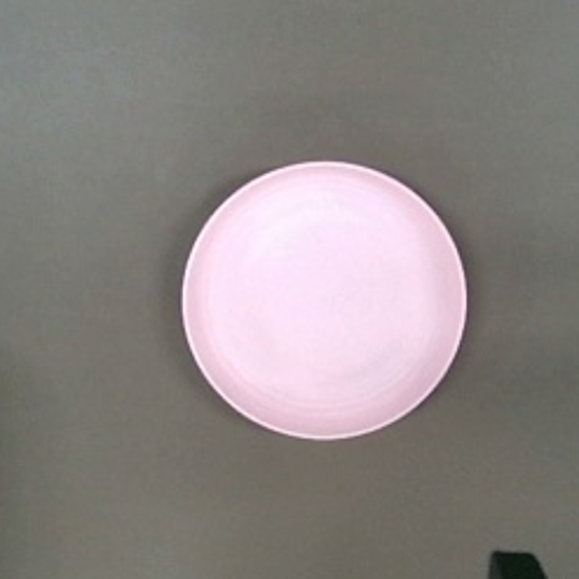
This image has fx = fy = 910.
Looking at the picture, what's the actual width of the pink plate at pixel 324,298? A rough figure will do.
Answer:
About 0.20m, judging by the image.
